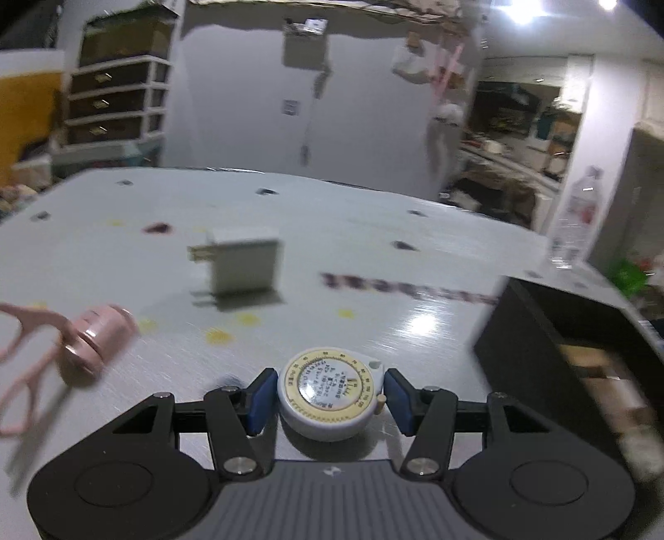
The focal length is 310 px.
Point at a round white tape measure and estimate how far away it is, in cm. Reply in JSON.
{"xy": [328, 387], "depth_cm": 13.2}
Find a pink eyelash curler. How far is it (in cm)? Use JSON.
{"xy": [93, 340], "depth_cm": 14.0}
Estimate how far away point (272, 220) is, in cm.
36.5
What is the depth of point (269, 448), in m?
0.139
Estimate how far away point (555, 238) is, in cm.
50.8
